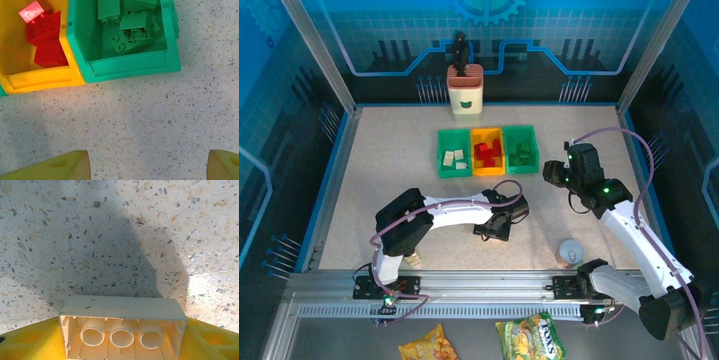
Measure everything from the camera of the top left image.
Input: How far forward, along the gripper's axis, is the orange bin @ (x=38, y=79) from the tips of the jaws?
Output: About 22.1 centimetres
Input: Give me the side offset to the orange bin @ (x=38, y=79), measured from the fingertips.
Output: 13.9 centimetres to the left
